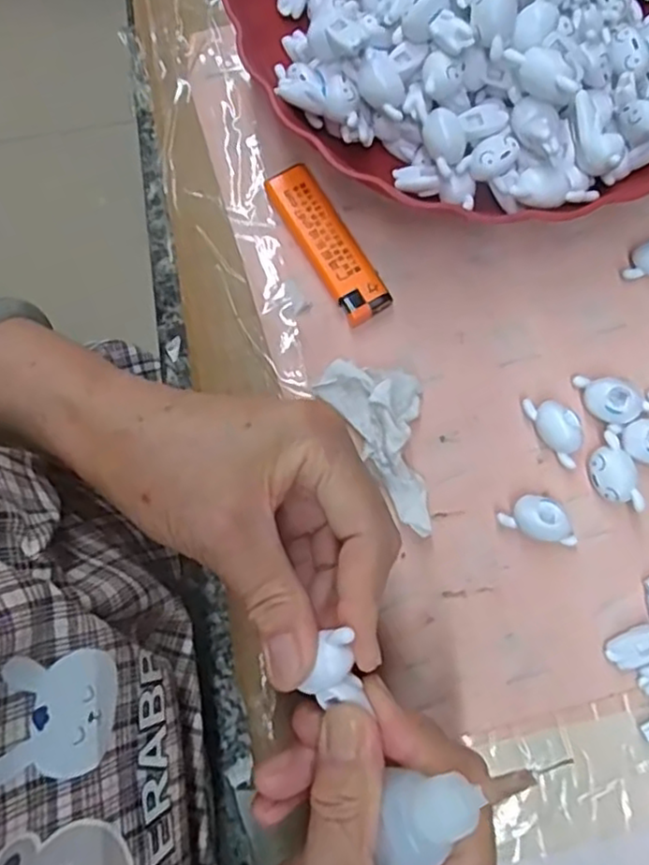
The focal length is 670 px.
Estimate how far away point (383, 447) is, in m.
0.282
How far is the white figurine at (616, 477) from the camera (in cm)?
29.1
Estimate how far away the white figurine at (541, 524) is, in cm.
28.6
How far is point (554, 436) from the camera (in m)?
0.289
